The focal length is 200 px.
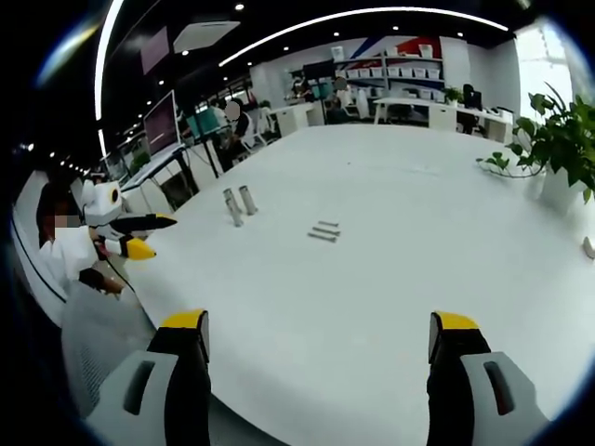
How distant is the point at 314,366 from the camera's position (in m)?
0.17

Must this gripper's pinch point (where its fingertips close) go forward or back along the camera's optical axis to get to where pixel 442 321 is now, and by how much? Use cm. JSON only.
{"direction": "back", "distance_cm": 6.8}

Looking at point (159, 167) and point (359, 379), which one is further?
point (159, 167)

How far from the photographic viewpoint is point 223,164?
7.111 feet

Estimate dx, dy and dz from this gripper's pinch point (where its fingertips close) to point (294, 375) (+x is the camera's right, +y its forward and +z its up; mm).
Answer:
(-19, 37, -92)

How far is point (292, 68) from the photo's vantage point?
4.14 m

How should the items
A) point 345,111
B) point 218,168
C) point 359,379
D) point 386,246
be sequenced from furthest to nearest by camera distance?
point 345,111 → point 218,168 → point 386,246 → point 359,379

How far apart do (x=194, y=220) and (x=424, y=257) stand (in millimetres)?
518

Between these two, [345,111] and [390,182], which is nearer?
[390,182]

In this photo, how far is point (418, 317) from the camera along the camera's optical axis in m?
0.18

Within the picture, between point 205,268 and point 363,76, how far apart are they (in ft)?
18.16

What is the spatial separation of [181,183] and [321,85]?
3184mm

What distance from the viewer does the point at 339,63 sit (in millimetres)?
3850

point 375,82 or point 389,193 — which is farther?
point 375,82

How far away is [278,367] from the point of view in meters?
0.17

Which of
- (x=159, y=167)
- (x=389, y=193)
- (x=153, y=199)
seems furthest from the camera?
(x=153, y=199)

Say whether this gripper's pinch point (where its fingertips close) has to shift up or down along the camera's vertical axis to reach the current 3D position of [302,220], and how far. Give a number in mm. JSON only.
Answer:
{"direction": "up", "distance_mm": 75}

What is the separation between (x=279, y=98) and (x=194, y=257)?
5.91 metres

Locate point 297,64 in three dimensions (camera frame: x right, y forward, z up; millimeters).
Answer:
(-330, 4017, 4466)

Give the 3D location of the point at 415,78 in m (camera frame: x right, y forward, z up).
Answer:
(2.562, 3.219, 3.619)

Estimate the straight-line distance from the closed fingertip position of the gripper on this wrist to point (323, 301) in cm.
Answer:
10.9

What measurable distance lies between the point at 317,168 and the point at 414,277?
41.0cm

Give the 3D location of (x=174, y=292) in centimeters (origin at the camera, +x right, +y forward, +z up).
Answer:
(-24.0, 27.9, -11.5)

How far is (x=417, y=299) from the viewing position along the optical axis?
200 mm

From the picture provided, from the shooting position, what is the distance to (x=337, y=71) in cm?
401.1

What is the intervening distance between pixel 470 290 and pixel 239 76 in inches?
266.98

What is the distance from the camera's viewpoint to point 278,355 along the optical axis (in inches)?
7.22
